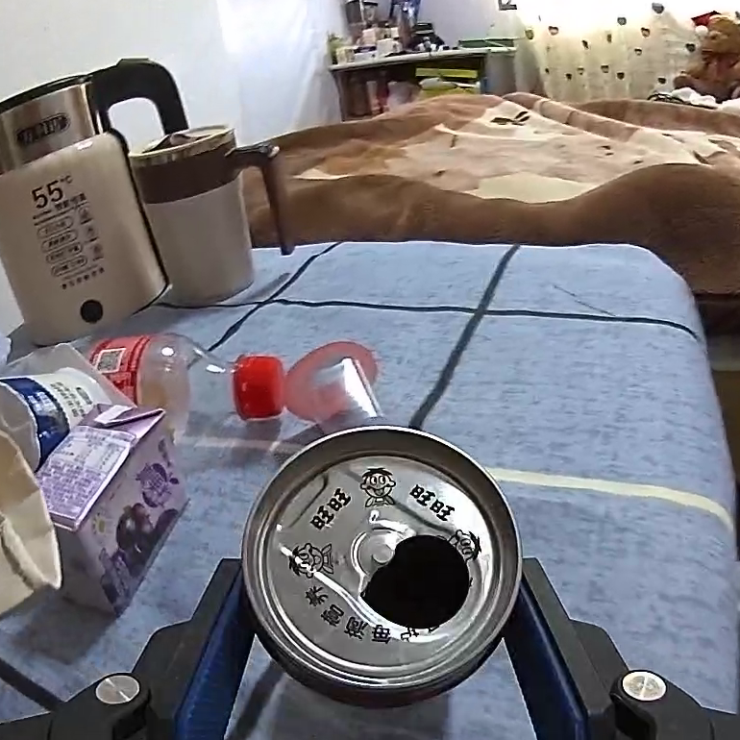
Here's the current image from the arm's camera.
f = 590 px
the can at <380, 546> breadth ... 4.7 cm
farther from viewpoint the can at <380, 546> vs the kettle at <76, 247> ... the kettle
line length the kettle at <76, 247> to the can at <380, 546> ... 43.6 cm
